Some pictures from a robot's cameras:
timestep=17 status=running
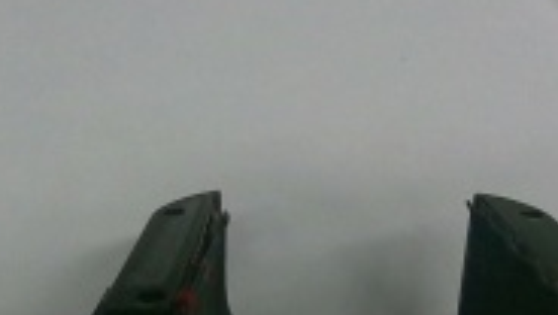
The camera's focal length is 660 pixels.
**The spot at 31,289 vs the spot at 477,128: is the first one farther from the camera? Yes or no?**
no

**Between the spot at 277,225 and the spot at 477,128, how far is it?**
49 millimeters

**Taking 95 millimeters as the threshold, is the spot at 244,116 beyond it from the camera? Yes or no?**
yes

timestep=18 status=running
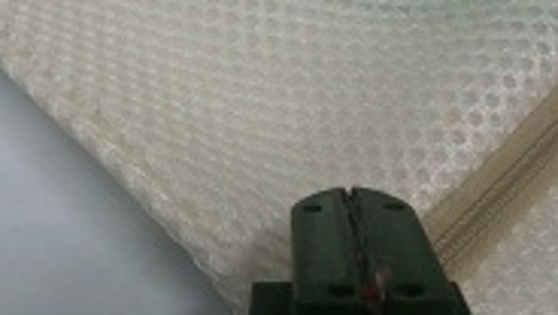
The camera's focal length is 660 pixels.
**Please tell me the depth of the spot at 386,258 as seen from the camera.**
80 millimeters

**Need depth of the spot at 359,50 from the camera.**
144 millimeters

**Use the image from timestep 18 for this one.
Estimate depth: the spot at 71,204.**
118 millimeters

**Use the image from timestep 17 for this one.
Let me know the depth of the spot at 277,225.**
125 millimeters

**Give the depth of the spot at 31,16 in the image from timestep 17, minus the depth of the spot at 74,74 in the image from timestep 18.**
24 millimeters

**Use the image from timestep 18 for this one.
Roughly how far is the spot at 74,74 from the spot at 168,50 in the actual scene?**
20 millimeters

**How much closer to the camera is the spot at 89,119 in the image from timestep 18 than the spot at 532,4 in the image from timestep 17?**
39 millimeters

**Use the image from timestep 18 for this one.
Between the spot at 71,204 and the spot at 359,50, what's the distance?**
68 millimeters

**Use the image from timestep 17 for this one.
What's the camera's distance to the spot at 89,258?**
120 millimeters

